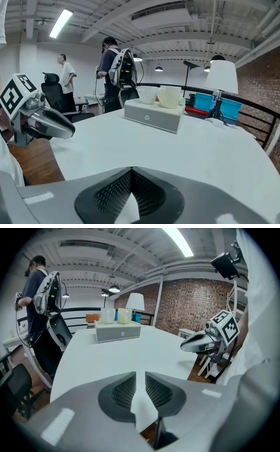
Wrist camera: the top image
depth order point (195,118) vs point (185,166) - farther:
Point (195,118)
front-most of point (152,145), point (152,118):
Point (152,145)
point (213,112) range from camera:
0.513 m
point (62,166) distance from lens:
0.128 m
camera range to point (203,161):
0.180 m
distance point (195,118) to point (203,161):
0.365 m
